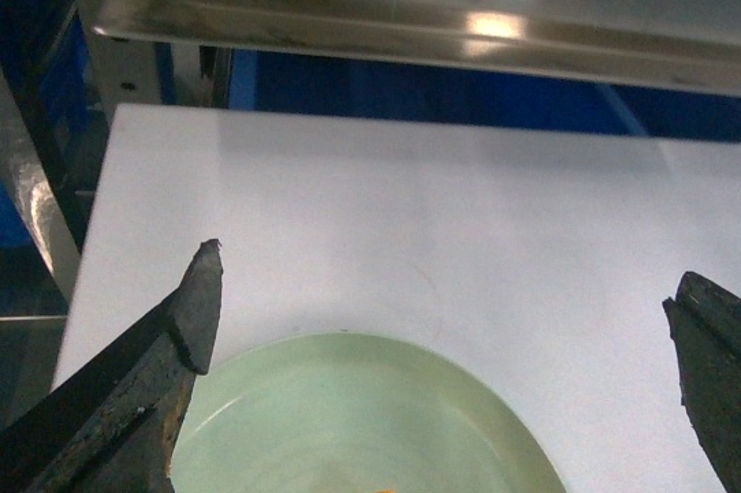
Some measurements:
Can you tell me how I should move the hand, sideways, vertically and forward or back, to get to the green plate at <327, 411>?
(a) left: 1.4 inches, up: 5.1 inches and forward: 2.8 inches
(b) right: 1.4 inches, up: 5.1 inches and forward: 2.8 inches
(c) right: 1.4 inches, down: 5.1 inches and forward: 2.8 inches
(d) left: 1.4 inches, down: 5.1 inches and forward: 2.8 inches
d
